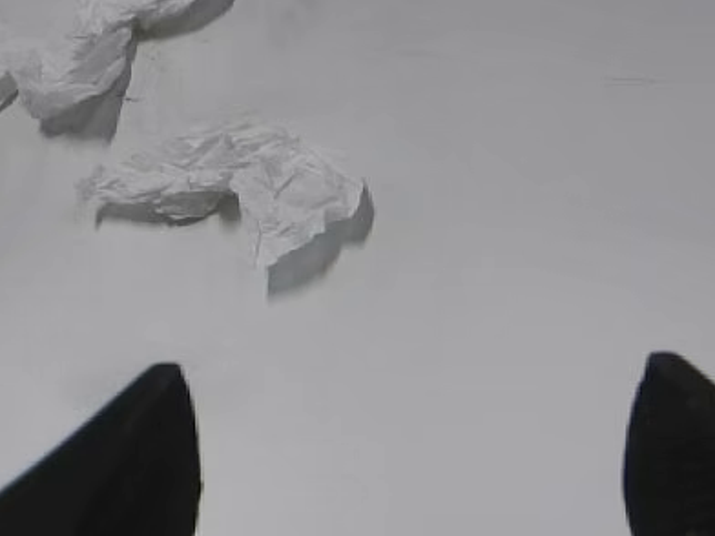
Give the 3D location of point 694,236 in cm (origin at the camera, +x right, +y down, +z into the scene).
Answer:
(14.5, -1.4, 37.7)

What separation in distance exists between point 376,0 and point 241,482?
27.2cm

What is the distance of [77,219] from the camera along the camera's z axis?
403 mm

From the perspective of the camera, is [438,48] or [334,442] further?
[438,48]

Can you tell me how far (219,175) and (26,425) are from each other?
0.127 meters

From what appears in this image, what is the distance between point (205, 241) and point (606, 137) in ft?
0.625

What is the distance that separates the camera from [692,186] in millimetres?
393

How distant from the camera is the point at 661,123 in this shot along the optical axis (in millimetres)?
417

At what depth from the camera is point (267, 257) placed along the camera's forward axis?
0.376m

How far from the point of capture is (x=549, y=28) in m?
0.459

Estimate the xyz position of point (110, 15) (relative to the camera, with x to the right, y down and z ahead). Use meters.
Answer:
(-0.124, -0.128, 0.462)

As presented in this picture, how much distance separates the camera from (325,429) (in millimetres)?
337

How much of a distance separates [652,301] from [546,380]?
0.193ft

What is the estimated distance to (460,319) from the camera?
1.184ft

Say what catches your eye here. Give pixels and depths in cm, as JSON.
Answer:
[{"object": "wads", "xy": [113, 24], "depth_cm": 45.8}]

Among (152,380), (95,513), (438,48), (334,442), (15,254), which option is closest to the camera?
(95,513)

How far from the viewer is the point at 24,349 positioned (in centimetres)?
36.6

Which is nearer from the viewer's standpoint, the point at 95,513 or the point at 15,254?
the point at 95,513
